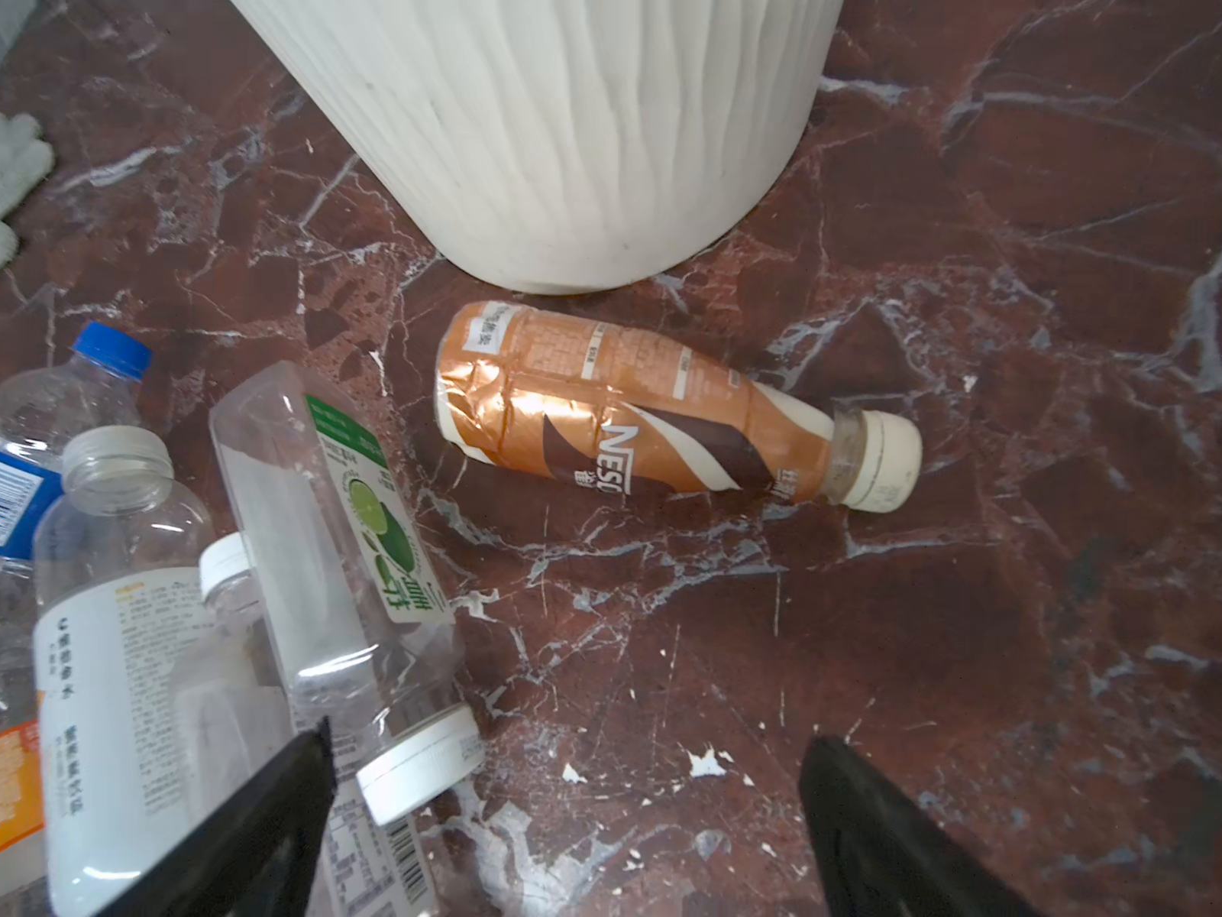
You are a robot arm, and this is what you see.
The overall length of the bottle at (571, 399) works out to 163 mm.
